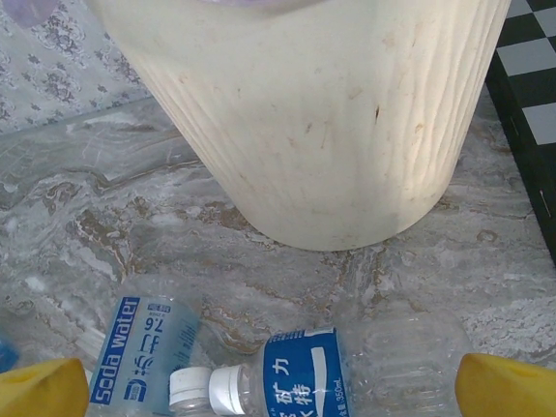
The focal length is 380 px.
Query: In photo terms, if a rope tied to the black-and-white checkerboard at (538, 97) is pulled rightwards, does the black-and-white checkerboard at (538, 97) move toward the centre or away from the centre?
Result: away from the centre
Query: Reading the photo left to right like a line of English text, do you come to the black-and-white checkerboard at (538, 97) after or before the photo's centre?
Result: after
